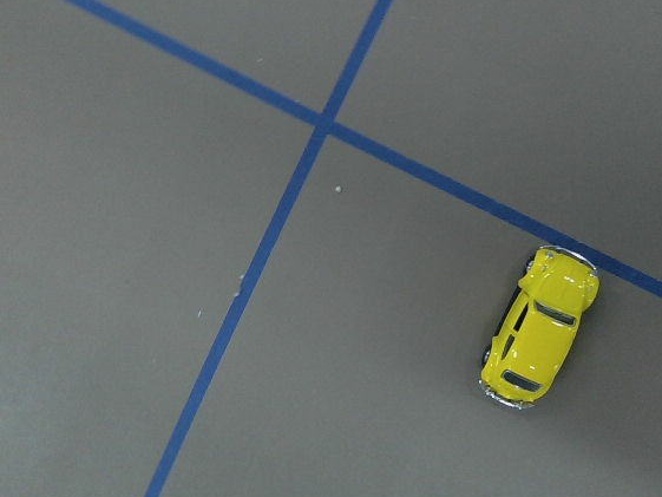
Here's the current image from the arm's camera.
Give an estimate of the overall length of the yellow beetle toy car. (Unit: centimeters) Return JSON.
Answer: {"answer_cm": 11.3}
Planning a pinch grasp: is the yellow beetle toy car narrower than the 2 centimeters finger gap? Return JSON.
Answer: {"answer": false}
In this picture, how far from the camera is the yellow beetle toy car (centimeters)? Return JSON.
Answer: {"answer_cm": 35.4}
